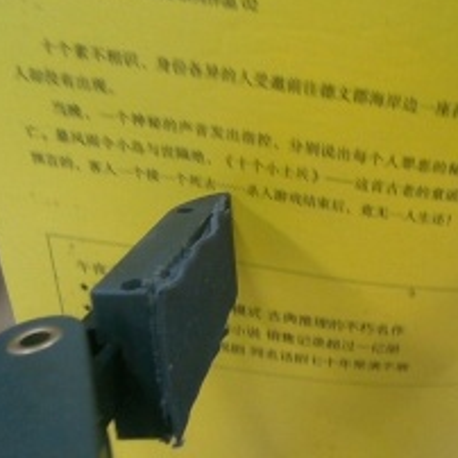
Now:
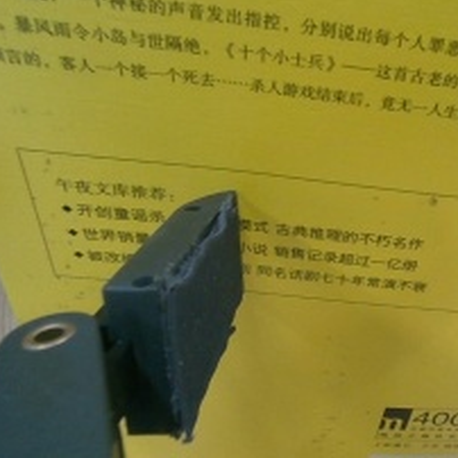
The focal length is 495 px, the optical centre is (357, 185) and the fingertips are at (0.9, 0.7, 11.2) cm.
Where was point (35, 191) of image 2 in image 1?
[58, 271]
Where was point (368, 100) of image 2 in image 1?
[349, 207]
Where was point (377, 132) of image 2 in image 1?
[357, 235]
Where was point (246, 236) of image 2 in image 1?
[240, 319]
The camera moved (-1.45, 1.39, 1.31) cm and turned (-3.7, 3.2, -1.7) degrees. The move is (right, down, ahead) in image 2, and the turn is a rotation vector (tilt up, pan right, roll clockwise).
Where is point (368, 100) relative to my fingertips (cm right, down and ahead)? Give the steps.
Match in image 1: (349, 207)
Lens distortion: small
Corrected for the turn = (349, 207) rotated by (3.7, -3.2, 1.7) degrees = (321, 174)
Disparity in y = 174 − 100 = 74 px
Pixels from centre = 174 − 185 = -11 px
Depth = (focal length × move down − pixels from centre × move ahead) ÷ disparity = (495 × 1.39 − (-11) × 1.31) ÷ 74 = (688.05 − (-14.41)) ÷ 74 = 702.46 ÷ 74 = 9.5 cm
Right of the camera = (x − centre x) × depth ÷ focal length = (368 − 357) × 9.5 ÷ 495 = 0.2 cm
Down from the camera = (y − centre y) × depth ÷ focal length = (100 − 185) × 9.5 ÷ 495 = -1.6 cm
From the fingertips = (right, down, depth) − fingertips = (0.2, -1.6, 9.5) − (0.9, 0.7, 11.2) = (-0.7, -2.3, -1.7) cm
Is that point where the fingertips would close? no
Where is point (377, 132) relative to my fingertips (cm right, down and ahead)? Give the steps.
Match in image 1: (357, 235)
Lens distortion: small
Corrected for the turn = (357, 235) rotated by (3.7, -3.2, 1.7) degrees = (328, 202)
Disparity in y = 202 − 132 = 70 px
Pixels from centre = 202 − 185 = 17 px
Depth = (focal length × move down − pixels from centre × move ahead) ÷ disparity = (495 × 1.39 − 17 × 1.31) ÷ 70 = (688.05 − 22.27) ÷ 70 = 665.78 ÷ 70 = 9.5 cm
Right of the camera = (x − centre x) × depth ÷ focal length = (377 − 357) × 9.5 ÷ 495 = 0.4 cm
Down from the camera = (y − centre y) × depth ÷ focal length = (132 − 185) × 9.5 ÷ 495 = -1.0 cm
From the fingertips = (right, down, depth) − fingertips = (0.4, -1.0, 9.5) − (0.9, 0.7, 11.2) = (-0.5, -1.7, -1.7) cm
Is that point where the fingertips would close? no
